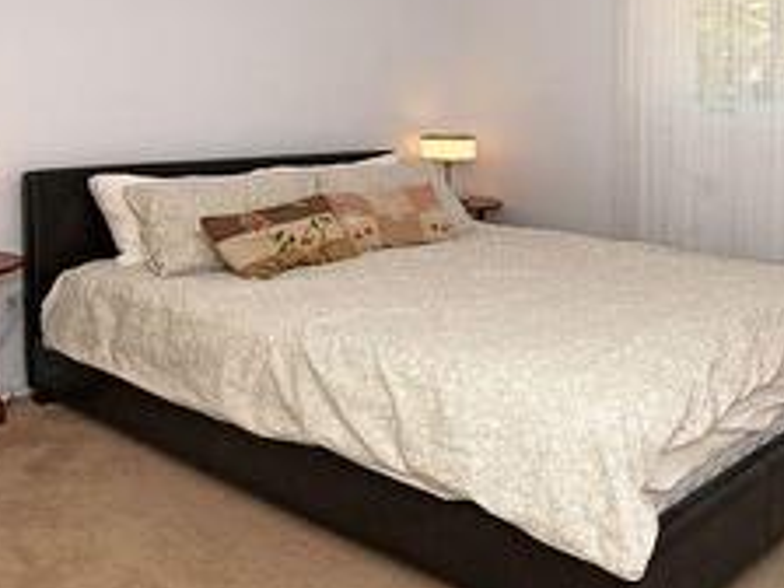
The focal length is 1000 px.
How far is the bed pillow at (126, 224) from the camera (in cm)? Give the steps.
Opposite edges: (122, 173), (122, 263)
True size ≈ 35.6 cm
Apparent size = 263 - 173 = 90 px
Depth = focal length · true size / apparent size = 1000 · 35.6 / 90 = 395.6 cm
